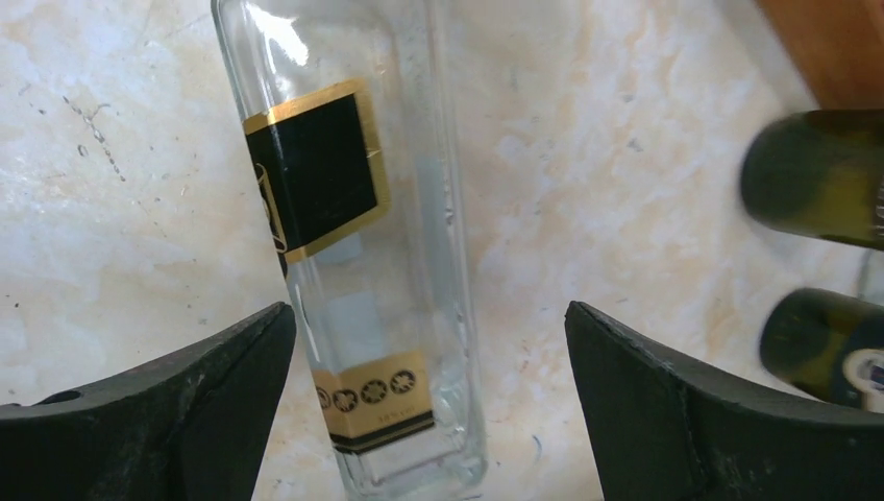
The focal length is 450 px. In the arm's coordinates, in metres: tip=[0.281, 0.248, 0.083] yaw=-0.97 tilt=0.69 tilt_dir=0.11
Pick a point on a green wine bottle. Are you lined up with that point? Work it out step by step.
Green wine bottle: at (811, 192)
Where the gripper would land if it went straight down: (422, 307)
Offset right in the image ≈ 0.225 m
Offset up in the image ≈ 0.030 m
Image right, in the arm's axes = (cos(yaw), sin(yaw)) = (cos(-0.97), sin(-0.97)) = (0.565, -0.825)
Image up, in the arm's axes = (-sin(yaw), cos(yaw)) = (0.825, 0.565)
Move = offset right * image right + offset up * image up = 0.225 * (0.565, -0.825) + 0.030 * (0.825, 0.565) = (0.152, -0.169) m
New position = tip + move = (0.281, 0.248) + (0.152, -0.169) = (0.433, 0.079) m
Distance to move = sqrt(0.152^2 + (-0.169)^2) = 0.227 m
Lined up (within 0.02 m)? 0.227 >= 0.02, so no
